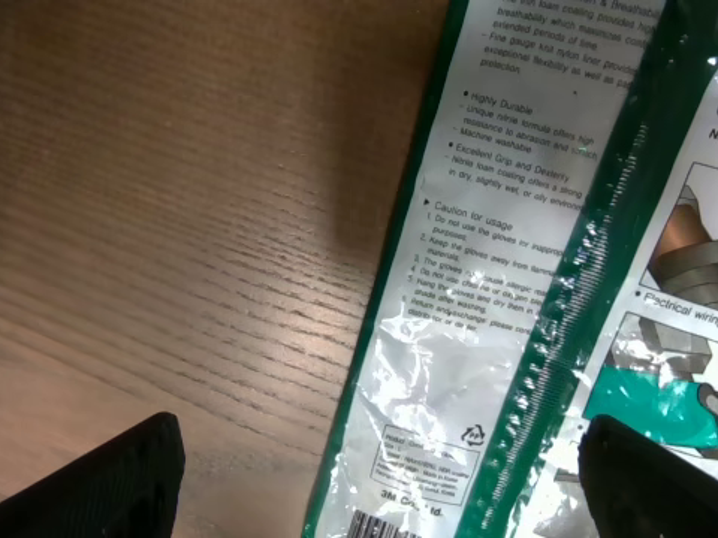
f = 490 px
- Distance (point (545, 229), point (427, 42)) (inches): 3
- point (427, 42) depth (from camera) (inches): 6
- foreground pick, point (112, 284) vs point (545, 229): point (545, 229)
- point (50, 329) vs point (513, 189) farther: point (50, 329)
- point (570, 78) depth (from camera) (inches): 5
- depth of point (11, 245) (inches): 7
